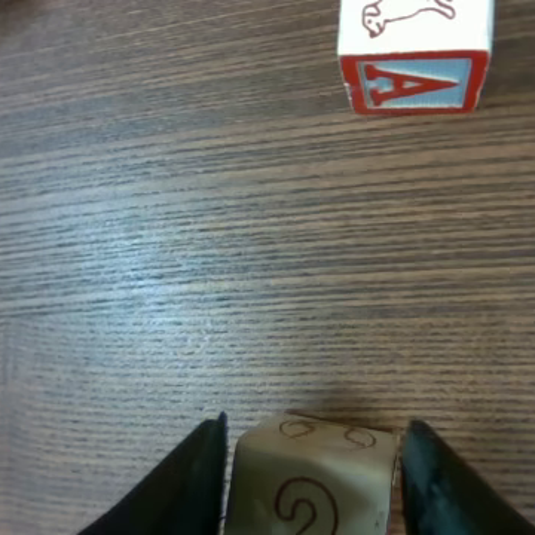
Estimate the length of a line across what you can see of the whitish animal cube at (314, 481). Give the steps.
Real span ≈ 2.8 cm
Edge pixels: (233, 471), (391, 491)
Span in the image = √((391 − 233)² + (491 − 471)²) = 159 px
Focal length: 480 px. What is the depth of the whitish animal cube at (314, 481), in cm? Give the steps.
Depth = focal length × real span / span in the image = 480 × 2.8 / 159 = 8.5 cm
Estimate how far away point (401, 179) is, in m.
0.120
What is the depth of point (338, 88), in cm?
12.6
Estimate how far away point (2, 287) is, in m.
0.142
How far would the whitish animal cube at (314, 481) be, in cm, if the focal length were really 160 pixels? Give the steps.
Depth = focal length × real span / span in the image = 160 × 2.8 / 159 = 2.8 cm
